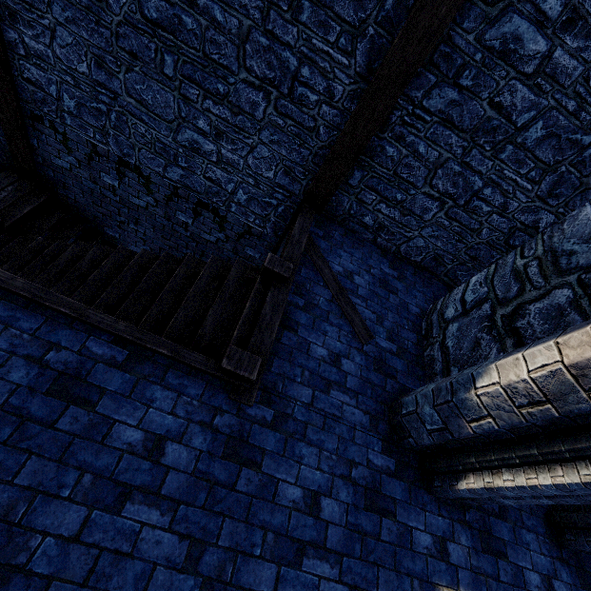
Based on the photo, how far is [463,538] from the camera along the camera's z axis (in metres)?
3.27

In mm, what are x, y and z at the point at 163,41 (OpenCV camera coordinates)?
(-1707, -3280, 3890)

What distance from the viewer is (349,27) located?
3.39 meters

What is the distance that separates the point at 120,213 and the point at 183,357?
4928 millimetres

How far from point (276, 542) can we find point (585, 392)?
2.60m

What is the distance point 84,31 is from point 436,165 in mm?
5085

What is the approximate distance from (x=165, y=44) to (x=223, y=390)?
14.4ft

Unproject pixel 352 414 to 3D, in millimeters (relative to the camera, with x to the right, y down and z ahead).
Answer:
(648, 1349, 3473)

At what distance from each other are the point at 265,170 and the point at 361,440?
4.11 metres

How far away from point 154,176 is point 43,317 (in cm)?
369

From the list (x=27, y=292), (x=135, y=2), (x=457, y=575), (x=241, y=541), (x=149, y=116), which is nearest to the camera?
(x=241, y=541)

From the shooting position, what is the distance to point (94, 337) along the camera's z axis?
9.05ft

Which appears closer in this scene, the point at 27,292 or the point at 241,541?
the point at 241,541

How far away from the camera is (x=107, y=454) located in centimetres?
237

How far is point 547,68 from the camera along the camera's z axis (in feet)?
10.7

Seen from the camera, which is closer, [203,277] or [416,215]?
[203,277]

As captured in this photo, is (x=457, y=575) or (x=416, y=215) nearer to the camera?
(x=457, y=575)

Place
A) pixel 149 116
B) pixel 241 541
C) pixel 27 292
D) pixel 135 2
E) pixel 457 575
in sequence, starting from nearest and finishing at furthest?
pixel 241 541 < pixel 27 292 < pixel 457 575 < pixel 135 2 < pixel 149 116

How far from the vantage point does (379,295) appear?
15.7ft

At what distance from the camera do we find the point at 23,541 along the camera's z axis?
197 cm

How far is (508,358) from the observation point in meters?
2.59

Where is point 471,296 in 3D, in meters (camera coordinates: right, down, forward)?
(2.39, 0.01, 4.14)

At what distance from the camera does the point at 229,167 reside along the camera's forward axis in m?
5.02
